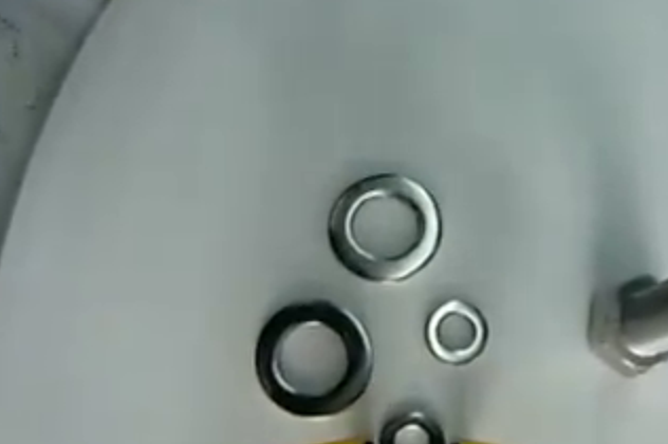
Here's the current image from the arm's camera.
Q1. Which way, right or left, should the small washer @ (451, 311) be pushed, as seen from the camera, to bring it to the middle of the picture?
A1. Left.

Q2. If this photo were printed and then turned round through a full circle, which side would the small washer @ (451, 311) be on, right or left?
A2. Right.

